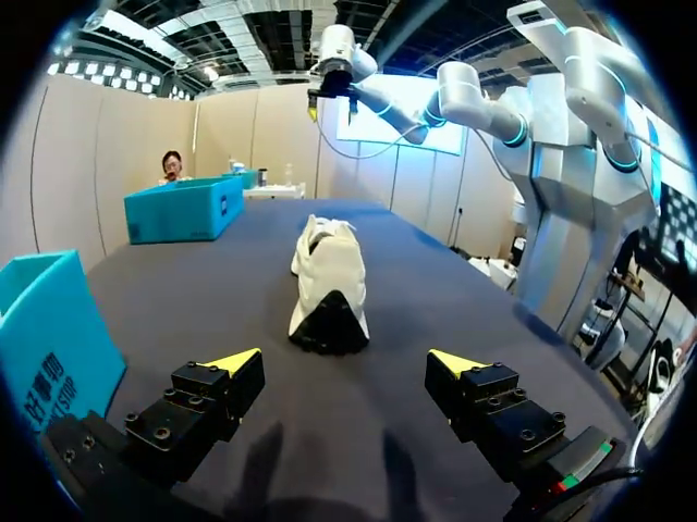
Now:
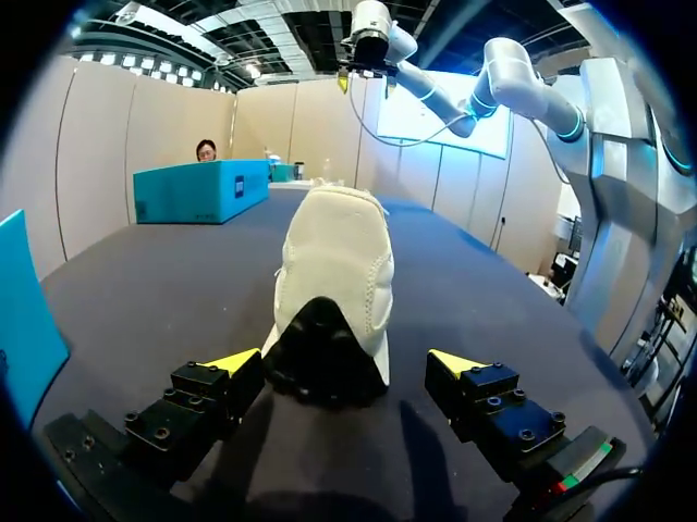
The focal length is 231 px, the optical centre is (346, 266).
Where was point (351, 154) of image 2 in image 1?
[311, 158]
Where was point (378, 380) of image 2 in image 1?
[364, 335]
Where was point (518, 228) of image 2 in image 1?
[476, 218]
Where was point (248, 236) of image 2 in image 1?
[243, 250]
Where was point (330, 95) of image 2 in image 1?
[289, 99]
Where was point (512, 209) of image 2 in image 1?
[468, 200]
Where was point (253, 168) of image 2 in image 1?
[233, 186]
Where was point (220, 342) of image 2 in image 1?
[258, 330]
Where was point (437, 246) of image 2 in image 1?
[394, 246]
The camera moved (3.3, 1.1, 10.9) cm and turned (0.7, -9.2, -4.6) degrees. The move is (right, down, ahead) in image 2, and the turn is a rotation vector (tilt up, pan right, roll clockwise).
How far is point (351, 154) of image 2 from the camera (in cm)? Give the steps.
Match in image 1: (311, 158)
Lens distortion: too large to triangulate
Depth ≈ 214.8 cm
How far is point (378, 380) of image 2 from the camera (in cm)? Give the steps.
Match in image 1: (364, 335)
Lens distortion: too large to triangulate
Depth ≈ 12.8 cm
